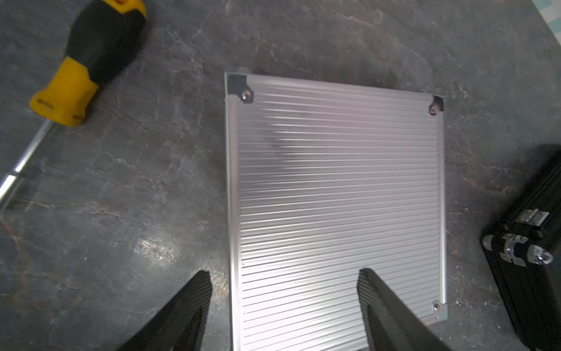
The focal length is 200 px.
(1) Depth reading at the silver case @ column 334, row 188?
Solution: 156 mm.
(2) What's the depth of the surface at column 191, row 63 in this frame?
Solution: 183 mm.
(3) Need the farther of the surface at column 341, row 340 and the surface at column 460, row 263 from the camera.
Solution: The surface at column 460, row 263.
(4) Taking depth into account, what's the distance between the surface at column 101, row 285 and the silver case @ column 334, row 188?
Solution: 205 mm.
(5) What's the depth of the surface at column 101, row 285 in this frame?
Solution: 161 mm.
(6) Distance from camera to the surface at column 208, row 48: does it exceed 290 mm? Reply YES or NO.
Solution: NO.
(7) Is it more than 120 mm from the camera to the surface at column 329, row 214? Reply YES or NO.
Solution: YES.
